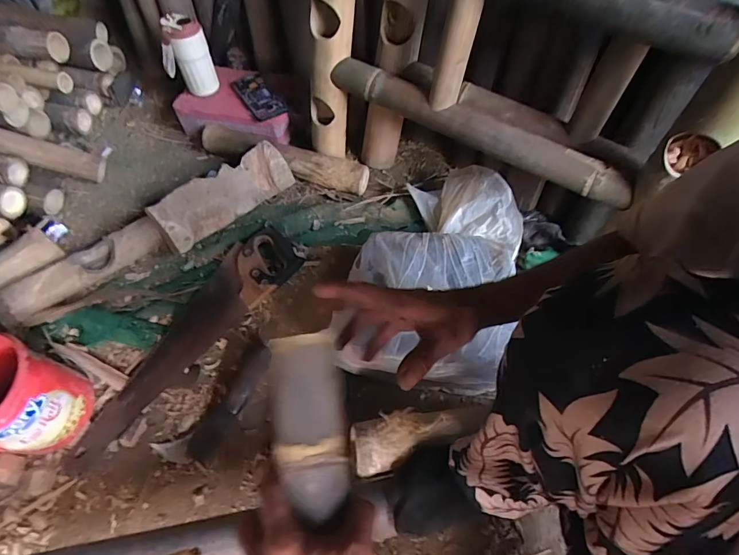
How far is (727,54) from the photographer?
1.593 ft

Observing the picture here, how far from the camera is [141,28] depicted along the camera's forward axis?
1022mm

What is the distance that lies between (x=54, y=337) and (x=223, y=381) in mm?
298

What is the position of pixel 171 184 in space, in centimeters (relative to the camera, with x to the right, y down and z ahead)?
(-44.6, -20.9, 93.0)

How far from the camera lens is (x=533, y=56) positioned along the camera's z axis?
2.361 ft

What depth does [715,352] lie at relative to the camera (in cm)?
16.0

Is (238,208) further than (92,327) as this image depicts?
Yes

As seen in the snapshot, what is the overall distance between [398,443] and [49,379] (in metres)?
0.492

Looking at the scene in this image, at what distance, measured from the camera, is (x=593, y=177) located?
65.9 centimetres

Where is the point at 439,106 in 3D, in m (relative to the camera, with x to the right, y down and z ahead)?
(0.124, -0.303, 0.732)

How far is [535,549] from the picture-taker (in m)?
0.579

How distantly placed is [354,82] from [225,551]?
792 millimetres

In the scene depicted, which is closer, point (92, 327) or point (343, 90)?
point (92, 327)

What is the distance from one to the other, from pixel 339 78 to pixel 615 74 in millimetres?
482

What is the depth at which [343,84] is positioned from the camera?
83.2 centimetres

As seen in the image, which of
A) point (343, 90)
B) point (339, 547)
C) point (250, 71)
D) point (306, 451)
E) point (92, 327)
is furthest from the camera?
point (250, 71)

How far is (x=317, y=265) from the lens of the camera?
0.834 metres

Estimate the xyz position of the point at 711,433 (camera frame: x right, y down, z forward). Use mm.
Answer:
(125, 57, 151)

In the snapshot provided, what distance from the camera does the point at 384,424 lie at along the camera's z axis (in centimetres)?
56.5

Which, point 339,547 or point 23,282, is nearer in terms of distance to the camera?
point 339,547

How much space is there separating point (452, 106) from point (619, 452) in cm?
67.9

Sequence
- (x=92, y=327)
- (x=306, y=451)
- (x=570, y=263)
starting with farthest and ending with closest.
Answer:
(x=92, y=327)
(x=570, y=263)
(x=306, y=451)

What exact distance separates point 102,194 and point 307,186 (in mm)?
446
